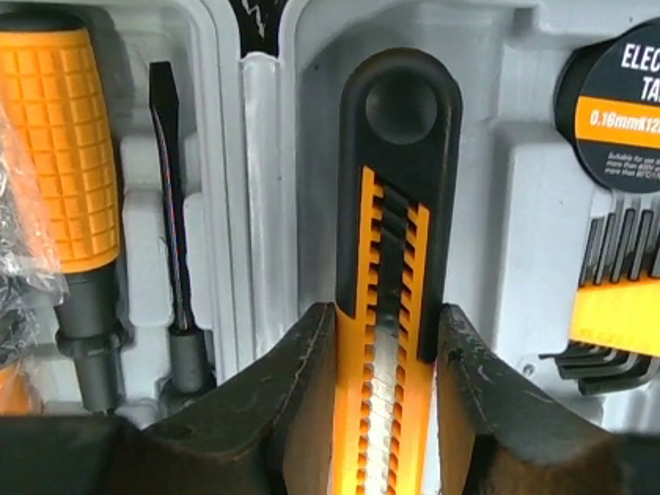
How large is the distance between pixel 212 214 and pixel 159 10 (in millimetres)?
45

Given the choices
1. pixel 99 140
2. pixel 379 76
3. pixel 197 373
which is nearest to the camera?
pixel 379 76

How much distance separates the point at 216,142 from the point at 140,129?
0.023 m

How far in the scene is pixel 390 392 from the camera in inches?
5.64

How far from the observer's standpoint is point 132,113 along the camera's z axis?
0.485ft

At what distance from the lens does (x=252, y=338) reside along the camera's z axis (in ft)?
0.521

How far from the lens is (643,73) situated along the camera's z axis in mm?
141

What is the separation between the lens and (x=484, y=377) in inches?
3.72

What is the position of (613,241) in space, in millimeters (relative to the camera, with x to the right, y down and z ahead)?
(78, -2, 161)

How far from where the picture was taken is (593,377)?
0.180 meters

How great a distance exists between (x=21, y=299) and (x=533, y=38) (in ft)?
0.442

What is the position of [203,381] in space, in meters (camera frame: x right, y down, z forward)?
(-0.034, 0.036, 0.169)

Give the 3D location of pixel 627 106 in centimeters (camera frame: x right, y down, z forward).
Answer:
(7.3, -3.5, 14.4)

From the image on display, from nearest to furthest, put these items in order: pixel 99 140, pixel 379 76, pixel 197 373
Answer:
pixel 379 76
pixel 99 140
pixel 197 373

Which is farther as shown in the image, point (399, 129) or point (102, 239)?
point (102, 239)

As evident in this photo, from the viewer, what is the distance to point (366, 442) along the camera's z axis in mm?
147

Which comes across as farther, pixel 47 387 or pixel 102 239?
pixel 47 387

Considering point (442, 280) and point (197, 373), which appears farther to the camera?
point (197, 373)

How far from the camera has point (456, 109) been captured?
12.2cm

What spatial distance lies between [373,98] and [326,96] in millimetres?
22

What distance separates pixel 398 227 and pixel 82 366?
3.53 inches

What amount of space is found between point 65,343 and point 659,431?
0.569ft

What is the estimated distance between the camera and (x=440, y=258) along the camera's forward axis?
0.432 feet
